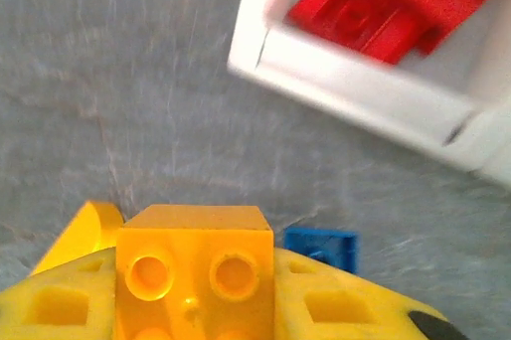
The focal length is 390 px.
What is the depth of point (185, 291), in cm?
7.5
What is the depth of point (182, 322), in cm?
7.5
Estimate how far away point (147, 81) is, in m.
0.23
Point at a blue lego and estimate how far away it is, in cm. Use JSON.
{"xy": [320, 247], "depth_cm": 17.7}
